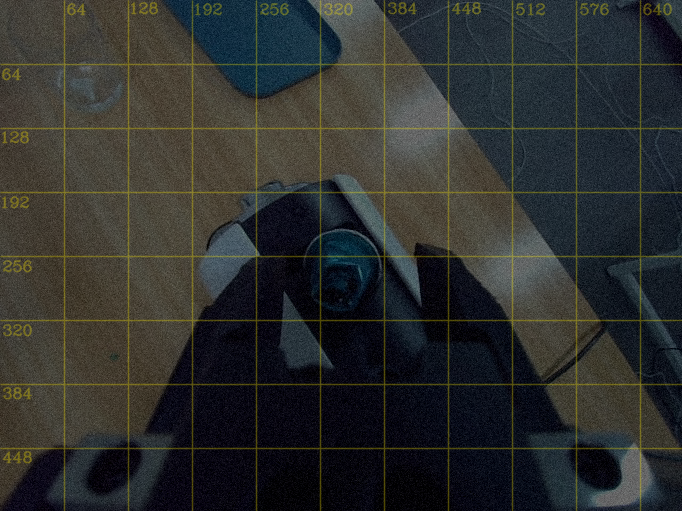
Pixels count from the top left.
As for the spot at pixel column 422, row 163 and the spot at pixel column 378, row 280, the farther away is the spot at pixel column 422, row 163.
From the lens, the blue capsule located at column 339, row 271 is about 5.0 inches away.
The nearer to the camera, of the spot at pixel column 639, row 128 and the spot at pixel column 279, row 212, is the spot at pixel column 279, row 212.
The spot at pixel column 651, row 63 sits 85.6 inches from the camera.
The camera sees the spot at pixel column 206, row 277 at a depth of 5.8 inches.
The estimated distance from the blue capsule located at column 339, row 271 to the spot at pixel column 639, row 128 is 106.2 inches.
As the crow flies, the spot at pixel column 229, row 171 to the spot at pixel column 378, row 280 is 11.5 inches.
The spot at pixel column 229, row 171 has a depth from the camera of 14.2 inches.
